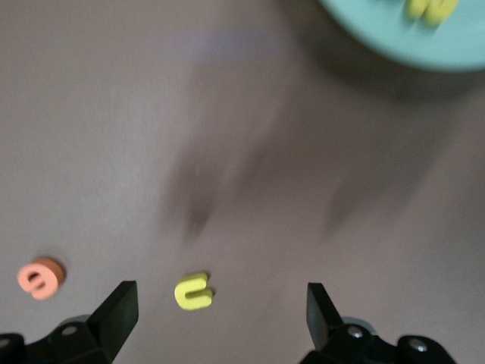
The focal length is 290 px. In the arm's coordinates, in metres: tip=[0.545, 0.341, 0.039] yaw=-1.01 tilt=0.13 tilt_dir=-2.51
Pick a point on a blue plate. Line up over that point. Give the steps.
Blue plate: pixel (452, 45)
Where the gripper would land: (227, 252)
Error right in the image ≈ 0.128 m
Error up in the image ≈ 0.131 m
Image right, in the arm's axes = (cos(yaw), sin(yaw)) = (cos(-1.01), sin(-1.01)) = (0.532, -0.847)
Image up, in the arm's axes = (-sin(yaw), cos(yaw)) = (0.847, 0.532)
Move = error right × image right + error up × image up = 0.128 × (0.532, -0.847) + 0.131 × (0.847, 0.532) = (0.179, -0.039) m
Goal = tip + move = (0.545, 0.341) + (0.179, -0.039) = (0.724, 0.302) m
Distance to move = √(0.179² + (-0.039)²) = 0.183 m
Lined up to begin with (within 0.02 m)? 0.183 ≥ 0.02, so no
